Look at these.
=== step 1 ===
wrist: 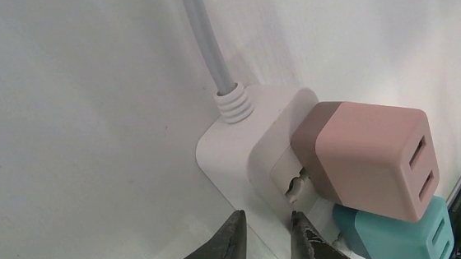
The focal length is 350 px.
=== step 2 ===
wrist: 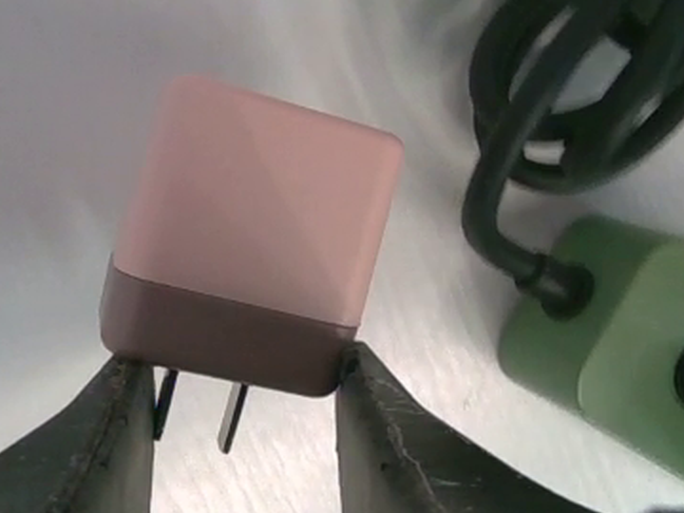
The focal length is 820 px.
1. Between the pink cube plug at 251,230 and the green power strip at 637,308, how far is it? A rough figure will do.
10cm
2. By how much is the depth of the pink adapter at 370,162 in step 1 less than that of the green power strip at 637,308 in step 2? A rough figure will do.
5cm
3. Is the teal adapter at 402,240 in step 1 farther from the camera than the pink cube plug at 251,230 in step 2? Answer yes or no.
yes
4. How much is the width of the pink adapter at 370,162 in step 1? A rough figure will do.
6cm
